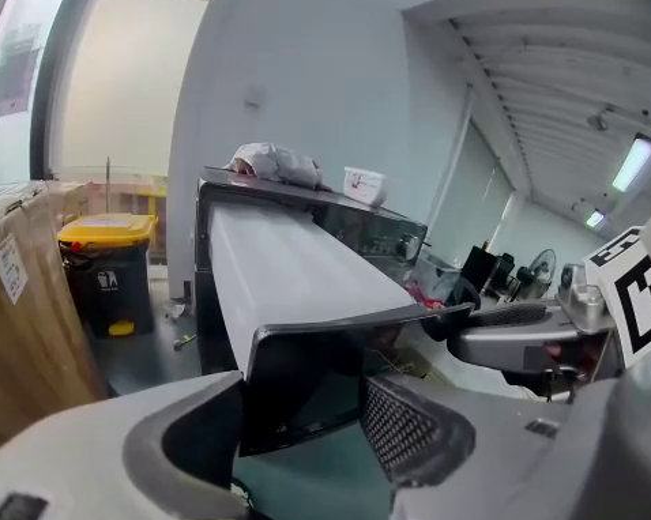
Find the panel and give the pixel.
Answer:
(309, 381)

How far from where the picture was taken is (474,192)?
259.1 centimetres

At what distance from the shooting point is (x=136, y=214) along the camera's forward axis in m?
1.130

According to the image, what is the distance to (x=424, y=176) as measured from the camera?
1834 millimetres

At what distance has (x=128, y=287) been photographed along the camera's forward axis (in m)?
0.635

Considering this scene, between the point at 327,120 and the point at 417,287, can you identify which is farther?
the point at 417,287

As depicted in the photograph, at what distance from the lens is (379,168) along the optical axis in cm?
150.4

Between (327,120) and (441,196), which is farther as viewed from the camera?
(441,196)

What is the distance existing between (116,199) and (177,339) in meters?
1.115

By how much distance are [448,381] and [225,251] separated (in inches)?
80.49

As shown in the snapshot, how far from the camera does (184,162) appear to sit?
32.70 inches

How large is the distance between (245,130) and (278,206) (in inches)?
36.48

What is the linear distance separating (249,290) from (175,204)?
109.1cm

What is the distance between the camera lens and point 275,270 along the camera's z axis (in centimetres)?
15.7

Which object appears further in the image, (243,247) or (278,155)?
(278,155)

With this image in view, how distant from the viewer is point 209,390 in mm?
76

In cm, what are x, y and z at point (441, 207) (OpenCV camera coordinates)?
(134.6, -60.7, 221.6)

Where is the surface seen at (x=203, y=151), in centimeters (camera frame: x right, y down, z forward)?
(-60.1, -56.1, 86.4)
